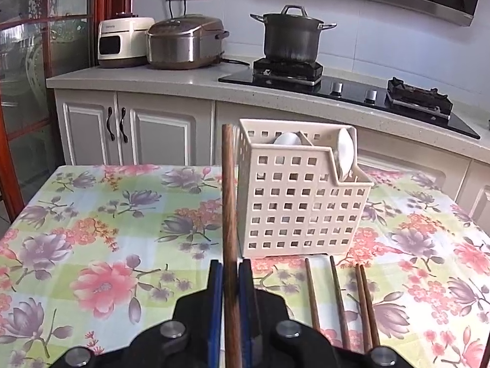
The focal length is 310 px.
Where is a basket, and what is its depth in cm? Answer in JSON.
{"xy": [297, 207], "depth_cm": 32.9}
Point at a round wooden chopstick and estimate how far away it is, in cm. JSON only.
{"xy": [338, 294], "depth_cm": 31.4}
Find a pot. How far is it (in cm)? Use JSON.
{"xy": [291, 36], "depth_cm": 87.6}
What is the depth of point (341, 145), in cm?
34.9
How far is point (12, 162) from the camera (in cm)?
111.5
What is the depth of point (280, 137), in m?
0.362
